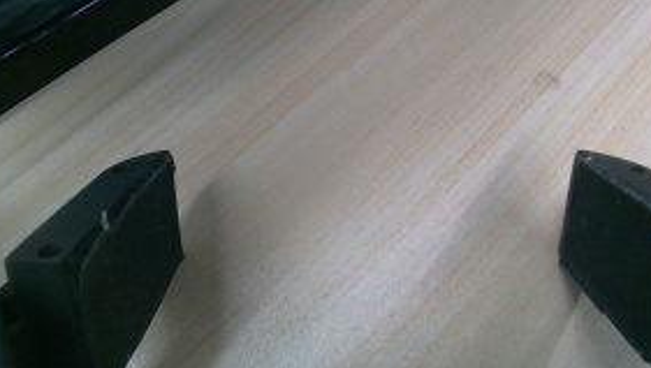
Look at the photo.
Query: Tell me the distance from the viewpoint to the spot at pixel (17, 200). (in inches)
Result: Approximately 4.2 in.
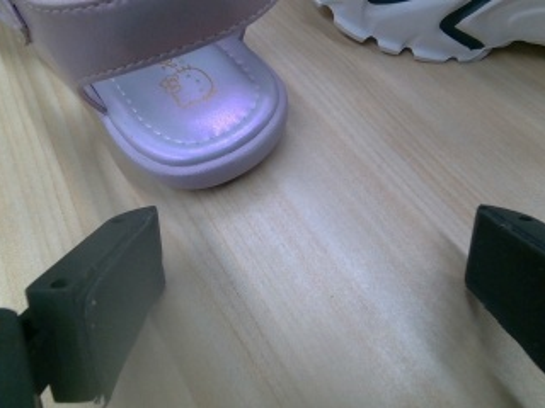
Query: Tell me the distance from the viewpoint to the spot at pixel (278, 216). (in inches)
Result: Approximately 4.4 in.
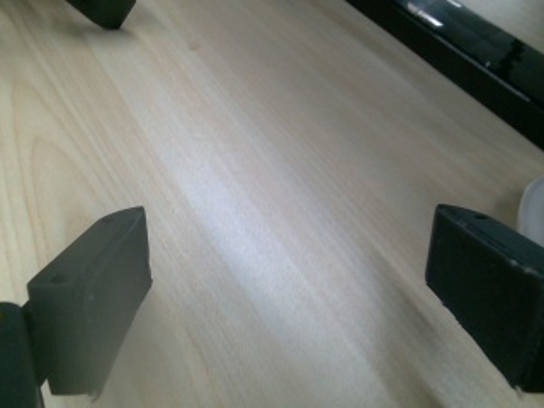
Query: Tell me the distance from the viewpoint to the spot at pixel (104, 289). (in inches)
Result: Approximately 2.7 in.
